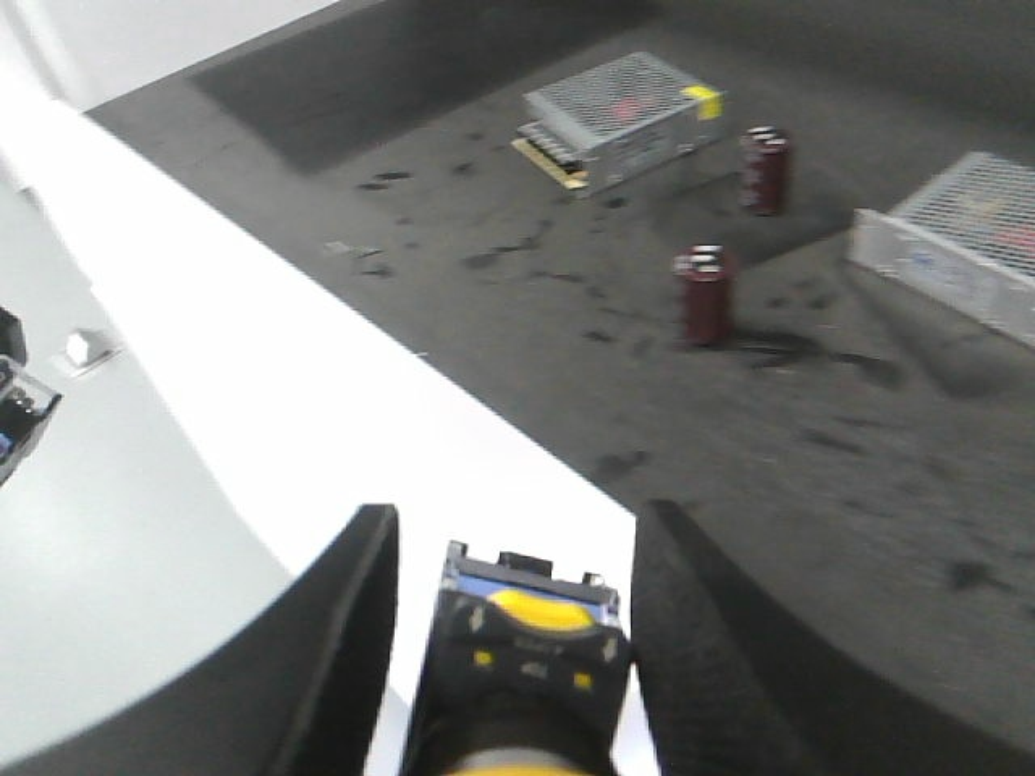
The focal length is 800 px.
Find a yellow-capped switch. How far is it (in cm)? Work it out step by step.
Position in the image: (526, 645)
Endpoints: (426, 658), (622, 697)
Size in pixels = √((622 - 426)² + (697 - 658)²) = 200 px
True size ≈ 2.6 cm
Distance from the camera = focal length · true size / size in pixels = 800 · 2.6 / 200 = 10.4 cm
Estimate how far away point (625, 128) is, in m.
0.569
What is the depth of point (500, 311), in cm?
49.9
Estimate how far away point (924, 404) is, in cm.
40.8
